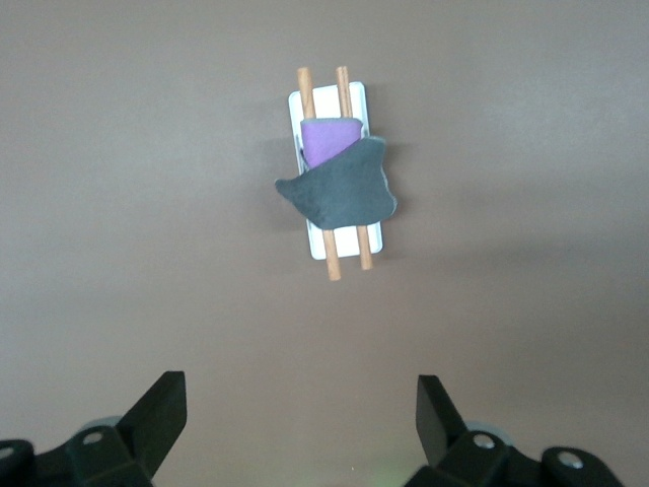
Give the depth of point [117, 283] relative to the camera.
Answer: 0.628 m
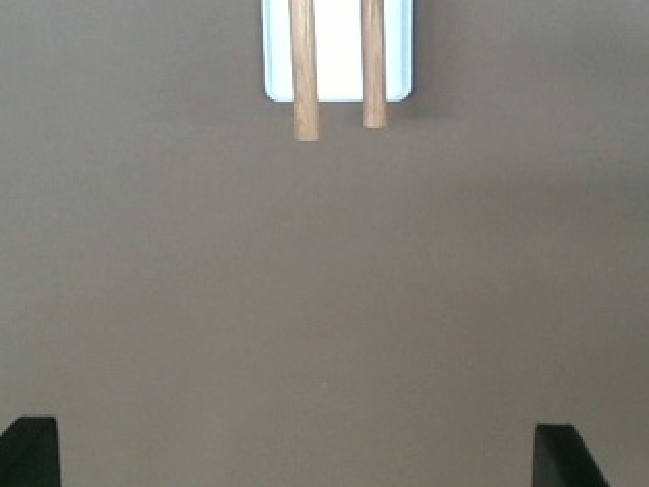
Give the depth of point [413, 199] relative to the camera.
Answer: 0.610 m
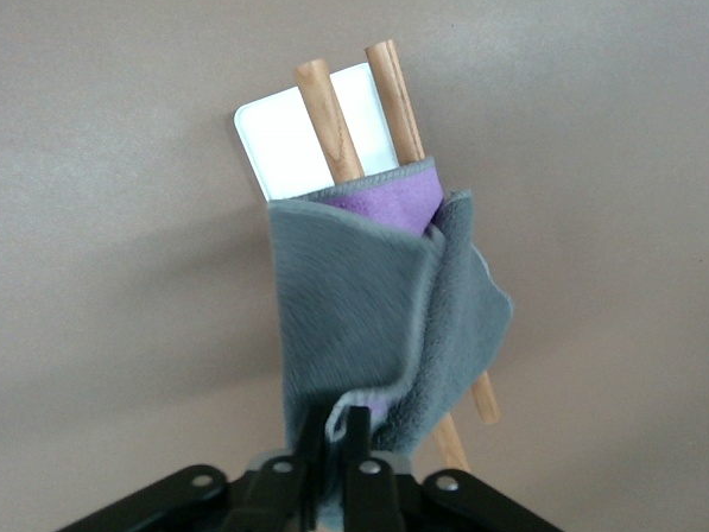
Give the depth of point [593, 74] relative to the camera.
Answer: 0.370 m
